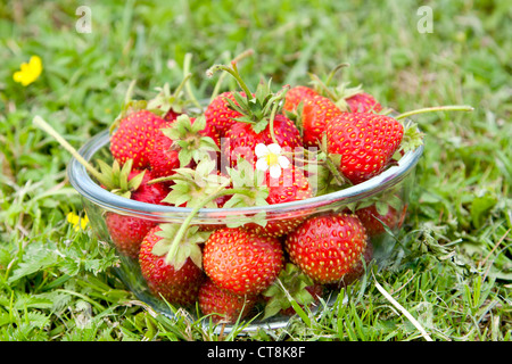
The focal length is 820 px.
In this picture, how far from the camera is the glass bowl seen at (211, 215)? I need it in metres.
Roughly 0.325 metres.
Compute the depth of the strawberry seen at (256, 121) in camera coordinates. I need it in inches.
Roughly 13.7 inches.
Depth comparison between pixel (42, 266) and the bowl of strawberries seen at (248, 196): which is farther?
Pixel (42, 266).
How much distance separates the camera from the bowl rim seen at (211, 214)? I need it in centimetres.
Roughly 32.5 centimetres.
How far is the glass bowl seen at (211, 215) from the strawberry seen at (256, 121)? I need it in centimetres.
Roughly 4.9 centimetres.
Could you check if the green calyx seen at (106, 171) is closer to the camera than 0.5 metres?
Yes.
